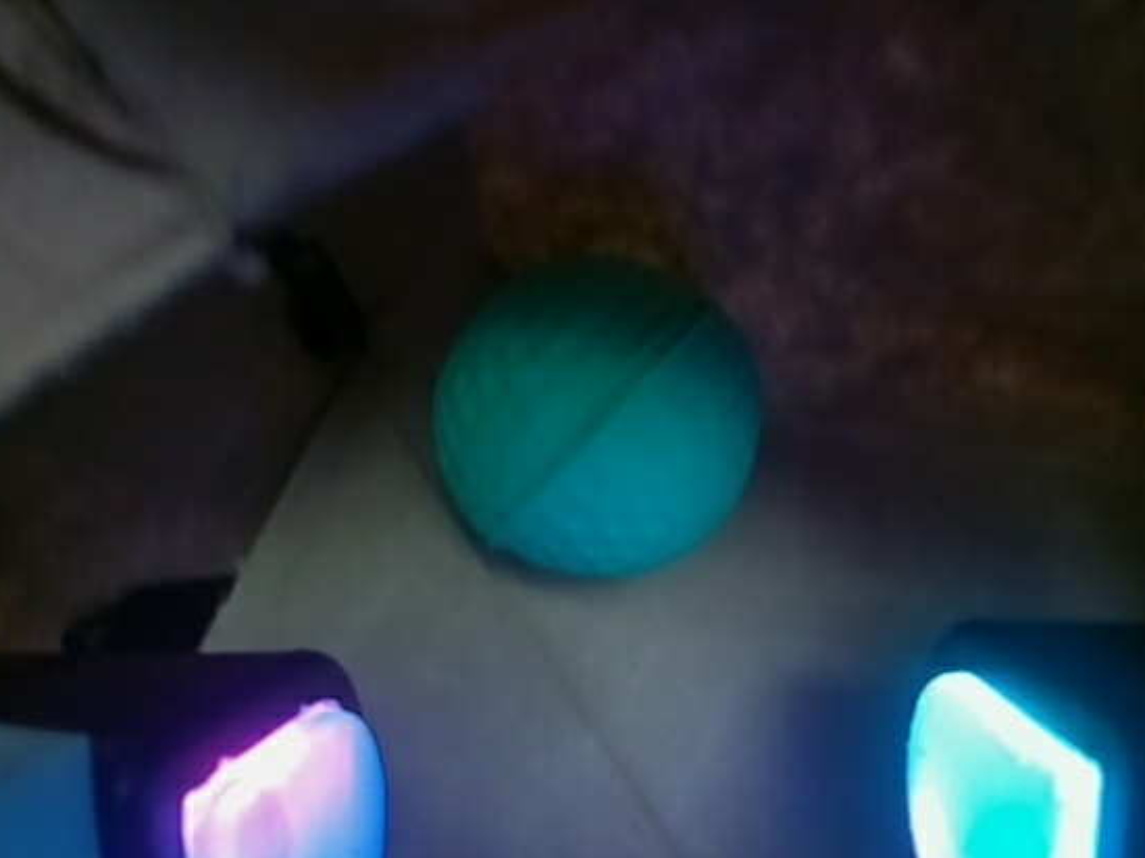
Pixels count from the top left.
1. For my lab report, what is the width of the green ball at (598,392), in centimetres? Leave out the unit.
4.1
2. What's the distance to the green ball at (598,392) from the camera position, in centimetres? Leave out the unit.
7.7
